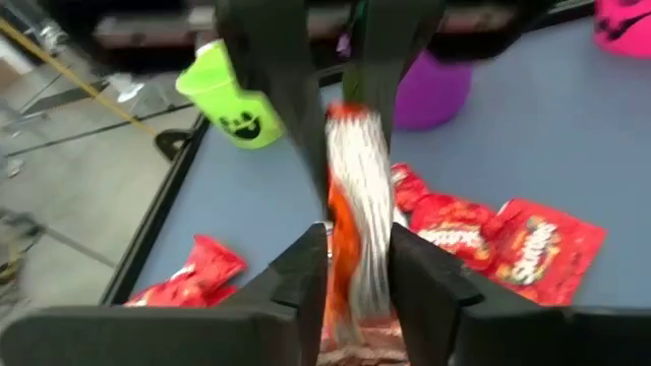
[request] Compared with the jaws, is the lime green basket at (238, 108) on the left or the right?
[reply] left
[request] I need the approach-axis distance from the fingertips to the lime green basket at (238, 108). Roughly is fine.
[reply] 0.33 metres
